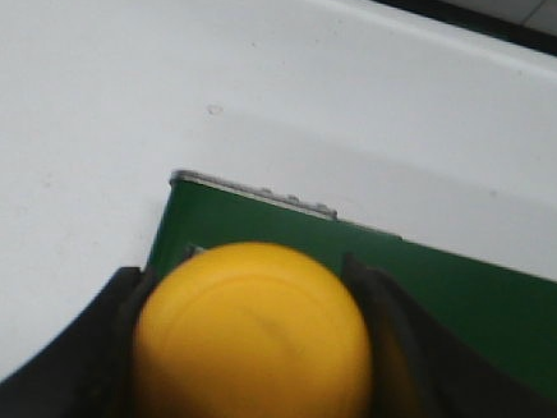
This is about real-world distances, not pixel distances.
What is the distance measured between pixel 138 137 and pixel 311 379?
28.9 cm

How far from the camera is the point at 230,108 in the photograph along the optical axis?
1.255 ft

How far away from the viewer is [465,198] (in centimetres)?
39.1

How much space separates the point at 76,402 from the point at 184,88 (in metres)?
0.32

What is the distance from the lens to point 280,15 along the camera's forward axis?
411 mm

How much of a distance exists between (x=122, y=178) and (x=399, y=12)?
0.724 feet

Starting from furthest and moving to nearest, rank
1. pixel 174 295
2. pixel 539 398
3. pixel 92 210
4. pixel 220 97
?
1. pixel 220 97
2. pixel 92 210
3. pixel 174 295
4. pixel 539 398

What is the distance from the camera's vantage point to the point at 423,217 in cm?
38.2

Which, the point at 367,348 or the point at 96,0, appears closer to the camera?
the point at 367,348

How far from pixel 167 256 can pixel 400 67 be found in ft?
0.72

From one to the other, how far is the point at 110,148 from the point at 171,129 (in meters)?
0.04

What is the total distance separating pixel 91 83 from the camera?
14.60 inches

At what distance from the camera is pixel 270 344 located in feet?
0.32

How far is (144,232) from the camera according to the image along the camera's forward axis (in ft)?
1.15

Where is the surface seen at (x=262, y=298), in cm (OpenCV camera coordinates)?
(-0.3, 1.4, 10.1)

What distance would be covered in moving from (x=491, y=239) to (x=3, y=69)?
309 millimetres

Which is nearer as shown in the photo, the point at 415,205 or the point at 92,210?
the point at 92,210

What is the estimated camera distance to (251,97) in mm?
387

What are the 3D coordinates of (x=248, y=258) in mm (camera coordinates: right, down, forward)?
(-5, 8, 106)

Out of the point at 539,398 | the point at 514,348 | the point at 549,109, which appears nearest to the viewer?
the point at 539,398

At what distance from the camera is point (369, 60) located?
0.41 m

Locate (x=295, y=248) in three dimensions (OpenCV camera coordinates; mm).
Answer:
(8, 18, 291)

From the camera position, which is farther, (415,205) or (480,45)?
(480,45)
